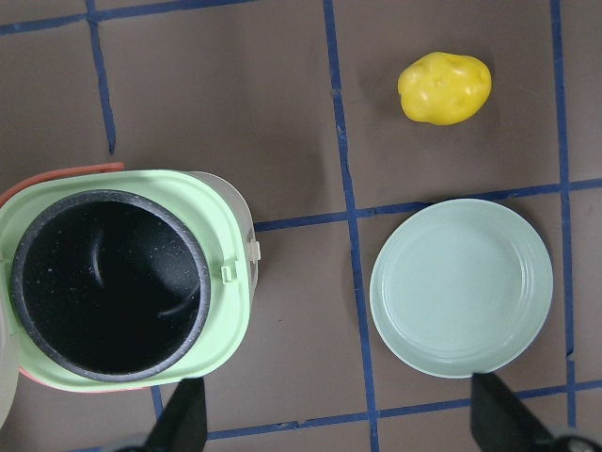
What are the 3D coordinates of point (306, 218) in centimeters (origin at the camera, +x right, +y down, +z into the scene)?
(-0.1, -0.5, 48.2)

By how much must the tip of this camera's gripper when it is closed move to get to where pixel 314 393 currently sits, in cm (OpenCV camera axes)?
(-0.1, 13.9, 35.0)

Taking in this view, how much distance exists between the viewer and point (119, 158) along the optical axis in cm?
46.8

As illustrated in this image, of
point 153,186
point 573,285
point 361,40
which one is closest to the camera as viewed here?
point 153,186

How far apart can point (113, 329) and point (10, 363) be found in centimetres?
8.1

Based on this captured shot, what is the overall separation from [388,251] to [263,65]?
0.238 m

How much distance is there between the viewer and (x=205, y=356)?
0.311 meters

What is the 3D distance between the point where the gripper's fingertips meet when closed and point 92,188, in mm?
231

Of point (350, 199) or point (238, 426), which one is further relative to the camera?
point (238, 426)

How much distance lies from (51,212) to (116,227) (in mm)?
125

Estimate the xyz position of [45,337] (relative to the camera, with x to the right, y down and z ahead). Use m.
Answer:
(-0.183, 0.080, 0.303)

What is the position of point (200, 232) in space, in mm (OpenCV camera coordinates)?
(-73, 6, 299)

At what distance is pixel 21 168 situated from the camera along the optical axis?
467mm

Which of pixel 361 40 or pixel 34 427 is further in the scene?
pixel 34 427

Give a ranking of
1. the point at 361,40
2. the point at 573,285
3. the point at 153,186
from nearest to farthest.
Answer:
1. the point at 153,186
2. the point at 361,40
3. the point at 573,285

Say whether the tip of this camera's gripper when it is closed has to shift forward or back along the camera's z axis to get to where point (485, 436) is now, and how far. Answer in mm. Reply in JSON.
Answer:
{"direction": "back", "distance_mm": 24}

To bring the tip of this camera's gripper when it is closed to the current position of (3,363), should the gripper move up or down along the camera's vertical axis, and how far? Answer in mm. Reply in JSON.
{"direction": "down", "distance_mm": 37}

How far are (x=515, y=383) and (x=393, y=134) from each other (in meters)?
0.329

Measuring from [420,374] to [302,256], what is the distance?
0.198 m

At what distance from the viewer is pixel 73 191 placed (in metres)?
0.306

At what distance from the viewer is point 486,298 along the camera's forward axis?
492 millimetres

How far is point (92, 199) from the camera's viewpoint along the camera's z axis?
0.294m

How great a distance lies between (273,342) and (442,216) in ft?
0.778

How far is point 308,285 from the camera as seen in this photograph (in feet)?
1.616

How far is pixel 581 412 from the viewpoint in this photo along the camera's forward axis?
1.712ft

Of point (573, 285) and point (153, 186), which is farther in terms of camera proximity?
point (573, 285)

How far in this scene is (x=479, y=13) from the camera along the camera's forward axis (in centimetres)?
45.6
